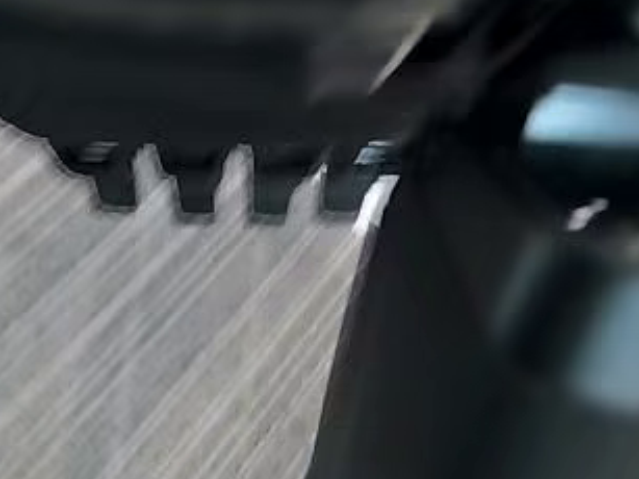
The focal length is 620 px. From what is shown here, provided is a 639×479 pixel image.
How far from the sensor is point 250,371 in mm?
704

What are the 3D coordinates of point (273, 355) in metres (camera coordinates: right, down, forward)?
(-0.054, 0.136, 0.725)

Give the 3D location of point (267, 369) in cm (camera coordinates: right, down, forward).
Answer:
(-6.0, 15.1, 71.5)

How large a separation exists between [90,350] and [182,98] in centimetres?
60.9

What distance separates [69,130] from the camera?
0.225ft

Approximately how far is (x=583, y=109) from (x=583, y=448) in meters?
0.026

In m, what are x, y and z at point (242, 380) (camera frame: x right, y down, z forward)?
(-0.087, 0.160, 0.694)

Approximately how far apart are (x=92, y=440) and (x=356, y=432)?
604 millimetres

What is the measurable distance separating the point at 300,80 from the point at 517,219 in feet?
0.074

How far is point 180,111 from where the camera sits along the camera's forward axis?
0.064 m

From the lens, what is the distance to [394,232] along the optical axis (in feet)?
0.197

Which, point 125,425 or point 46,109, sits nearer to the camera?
point 46,109

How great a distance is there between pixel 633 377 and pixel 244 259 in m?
0.703

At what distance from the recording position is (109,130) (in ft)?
0.225

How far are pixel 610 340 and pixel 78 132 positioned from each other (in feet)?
0.184

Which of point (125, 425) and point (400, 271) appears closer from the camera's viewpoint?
point (400, 271)

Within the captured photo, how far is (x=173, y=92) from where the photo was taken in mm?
60

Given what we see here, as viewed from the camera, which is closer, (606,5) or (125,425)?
(606,5)

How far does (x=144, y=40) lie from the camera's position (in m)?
0.052

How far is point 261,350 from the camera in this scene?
718 millimetres

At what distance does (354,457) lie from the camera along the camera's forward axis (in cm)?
6.1
